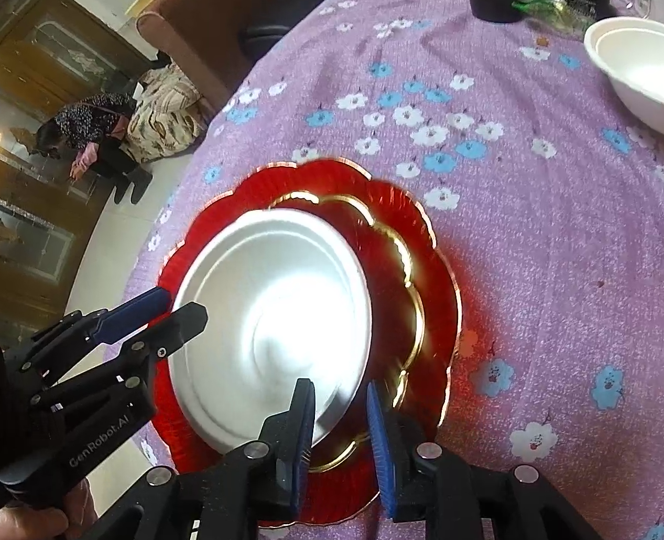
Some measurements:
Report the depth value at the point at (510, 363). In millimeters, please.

143 mm.

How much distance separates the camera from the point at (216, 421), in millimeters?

150 mm.

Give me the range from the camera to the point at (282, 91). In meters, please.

0.291 m.

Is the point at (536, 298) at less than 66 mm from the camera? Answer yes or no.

No.

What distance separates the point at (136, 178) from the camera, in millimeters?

1966 mm.

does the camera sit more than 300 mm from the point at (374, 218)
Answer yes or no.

No.

